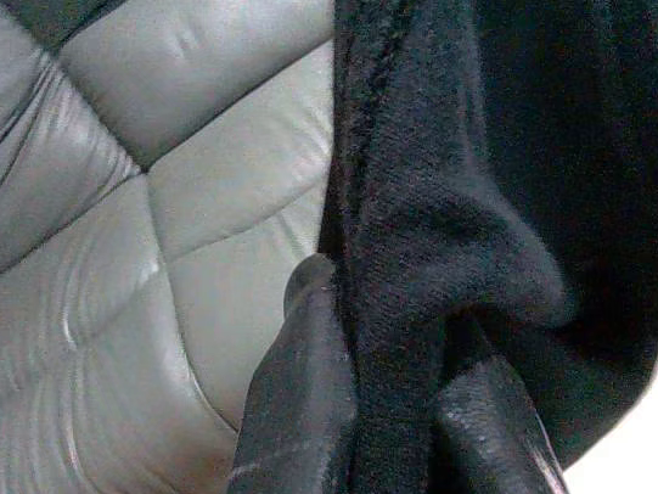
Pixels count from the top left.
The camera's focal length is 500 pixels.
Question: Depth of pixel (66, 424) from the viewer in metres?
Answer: 0.534 m

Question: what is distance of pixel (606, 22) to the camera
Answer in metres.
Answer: 0.076 m

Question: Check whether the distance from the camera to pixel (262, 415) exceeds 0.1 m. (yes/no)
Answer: no

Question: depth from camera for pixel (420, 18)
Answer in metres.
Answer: 0.061 m

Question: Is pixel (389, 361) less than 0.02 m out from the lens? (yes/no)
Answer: no

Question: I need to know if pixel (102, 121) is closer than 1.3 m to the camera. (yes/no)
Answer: yes

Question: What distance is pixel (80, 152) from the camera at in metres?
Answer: 0.809 m

